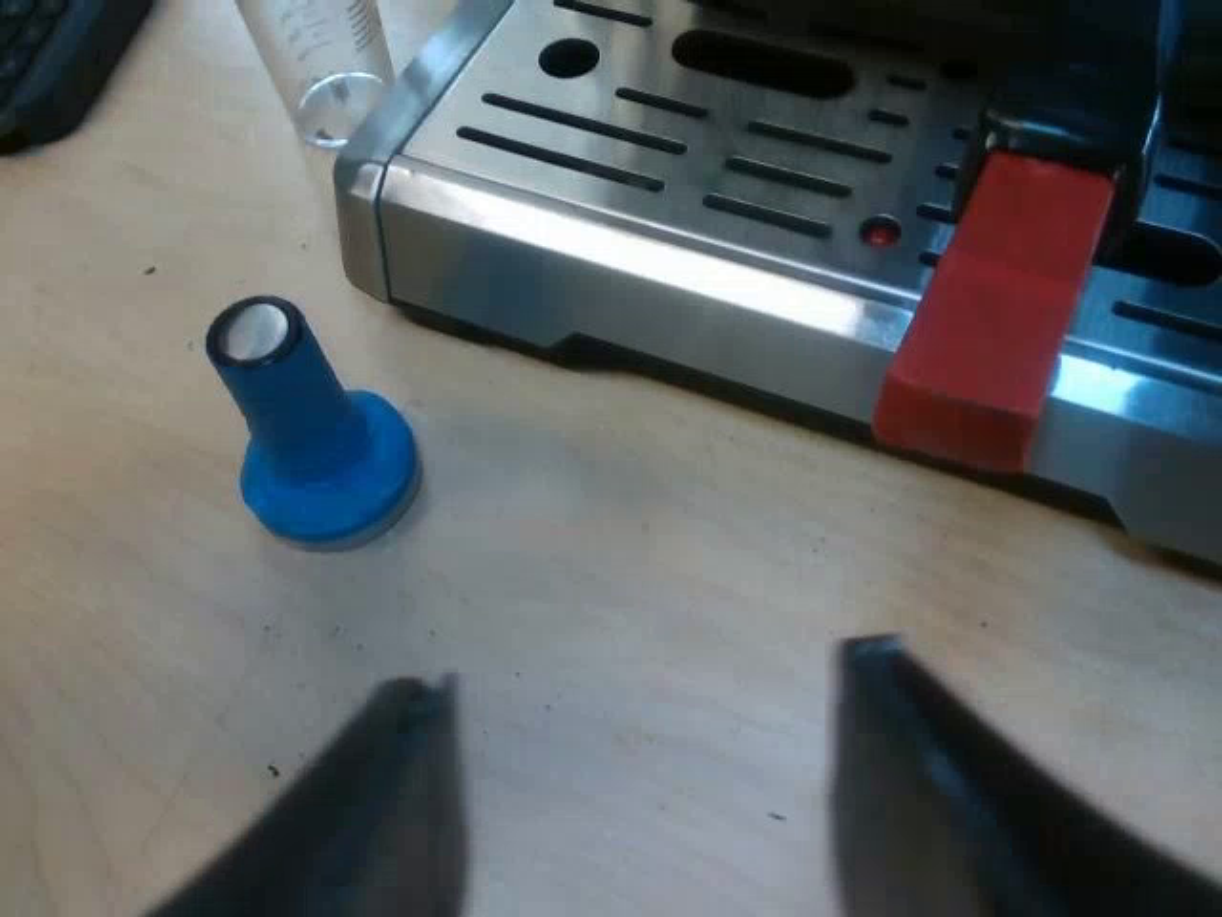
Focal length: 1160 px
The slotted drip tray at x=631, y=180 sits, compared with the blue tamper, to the right in the photo.
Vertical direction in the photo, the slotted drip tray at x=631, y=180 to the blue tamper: down.
